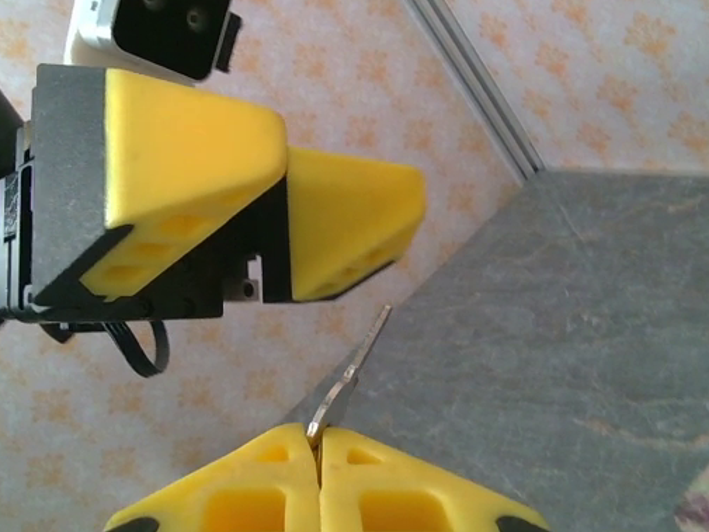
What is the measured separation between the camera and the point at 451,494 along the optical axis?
7.1cm

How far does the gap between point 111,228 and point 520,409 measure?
487 millimetres

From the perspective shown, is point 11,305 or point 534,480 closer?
point 11,305

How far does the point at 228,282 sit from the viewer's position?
0.688 ft

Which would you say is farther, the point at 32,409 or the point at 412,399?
the point at 32,409

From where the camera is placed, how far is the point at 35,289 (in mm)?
121

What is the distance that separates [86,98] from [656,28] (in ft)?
2.000

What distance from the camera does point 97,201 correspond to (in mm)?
108

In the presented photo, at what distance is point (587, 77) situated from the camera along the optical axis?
68.1cm

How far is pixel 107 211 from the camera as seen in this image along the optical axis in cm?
10.6

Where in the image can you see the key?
[354, 361]

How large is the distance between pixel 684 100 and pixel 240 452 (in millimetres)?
668

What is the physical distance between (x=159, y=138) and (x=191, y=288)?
87 millimetres

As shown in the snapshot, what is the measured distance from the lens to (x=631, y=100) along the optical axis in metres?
0.654

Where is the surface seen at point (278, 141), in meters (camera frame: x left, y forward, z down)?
(0.016, 0.114, -0.026)

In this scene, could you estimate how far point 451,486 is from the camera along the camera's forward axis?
73 mm

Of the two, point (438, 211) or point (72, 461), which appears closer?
point (72, 461)

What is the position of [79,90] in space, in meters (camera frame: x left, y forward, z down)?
(0.061, 0.116, -0.039)
